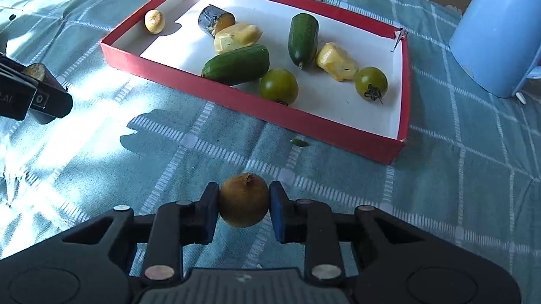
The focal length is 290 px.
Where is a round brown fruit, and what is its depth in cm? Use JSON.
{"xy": [243, 200], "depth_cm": 12.8}
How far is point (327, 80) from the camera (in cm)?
29.1
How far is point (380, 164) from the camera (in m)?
0.23
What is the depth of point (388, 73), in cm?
30.2
